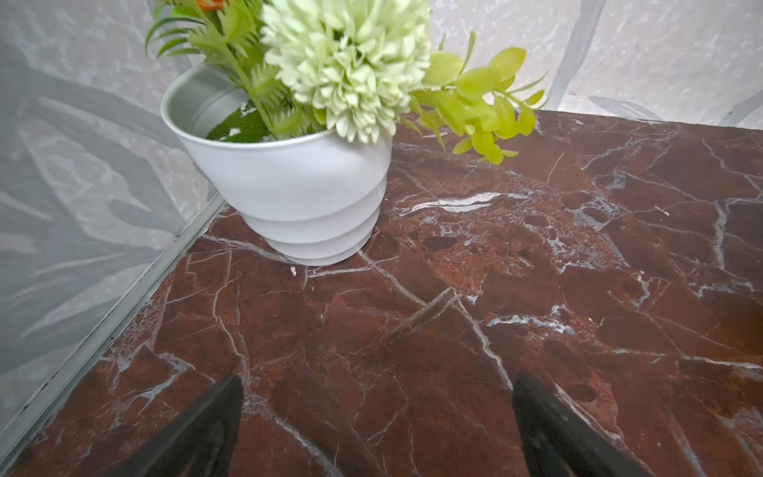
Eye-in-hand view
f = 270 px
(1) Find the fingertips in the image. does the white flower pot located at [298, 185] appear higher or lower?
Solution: Higher.
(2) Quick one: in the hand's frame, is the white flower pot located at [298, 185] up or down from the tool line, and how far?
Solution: Up by 0.050 m.
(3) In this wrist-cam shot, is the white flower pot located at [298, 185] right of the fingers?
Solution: No.
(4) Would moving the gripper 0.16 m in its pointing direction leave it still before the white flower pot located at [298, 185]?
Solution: No.
